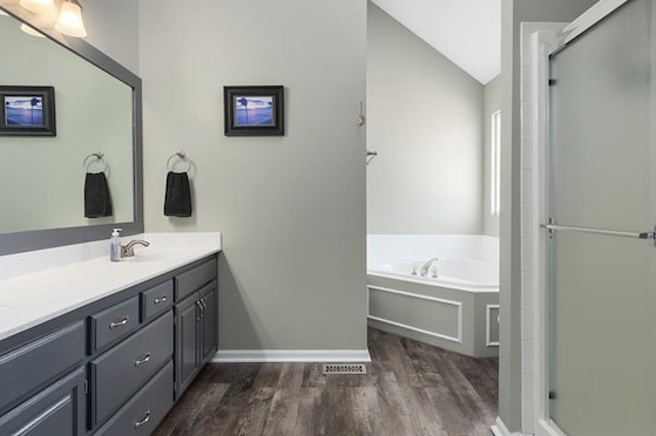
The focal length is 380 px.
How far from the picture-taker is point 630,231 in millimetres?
1309

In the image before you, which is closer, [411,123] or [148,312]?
[148,312]

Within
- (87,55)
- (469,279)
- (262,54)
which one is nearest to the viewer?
(87,55)

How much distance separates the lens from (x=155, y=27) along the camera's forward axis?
8.99ft

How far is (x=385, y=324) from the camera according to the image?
341 cm

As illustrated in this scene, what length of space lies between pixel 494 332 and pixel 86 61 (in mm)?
3196

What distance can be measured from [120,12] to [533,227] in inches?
112

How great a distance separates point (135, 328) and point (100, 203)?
0.98 m

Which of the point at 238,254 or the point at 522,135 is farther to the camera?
the point at 238,254

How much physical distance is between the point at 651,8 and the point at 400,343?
8.59 ft

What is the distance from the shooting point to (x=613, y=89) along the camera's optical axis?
4.50 feet

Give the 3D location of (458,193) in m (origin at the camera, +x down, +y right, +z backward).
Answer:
(-0.28, 1.51, -4.35)

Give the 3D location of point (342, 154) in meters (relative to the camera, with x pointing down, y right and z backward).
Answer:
(-0.46, 0.11, -2.75)

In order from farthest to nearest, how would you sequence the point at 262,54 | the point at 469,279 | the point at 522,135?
the point at 469,279 → the point at 262,54 → the point at 522,135

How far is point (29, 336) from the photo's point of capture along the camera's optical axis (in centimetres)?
109

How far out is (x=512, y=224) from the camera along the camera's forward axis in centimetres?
178

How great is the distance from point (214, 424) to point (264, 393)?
0.39 metres

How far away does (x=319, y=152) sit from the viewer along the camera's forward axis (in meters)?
2.76

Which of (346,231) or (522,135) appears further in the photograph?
(346,231)

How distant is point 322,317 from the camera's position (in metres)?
2.80

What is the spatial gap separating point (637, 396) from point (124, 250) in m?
2.53

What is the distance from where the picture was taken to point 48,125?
189cm

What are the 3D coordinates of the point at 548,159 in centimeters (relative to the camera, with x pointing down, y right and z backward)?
(-27, 102, -172)
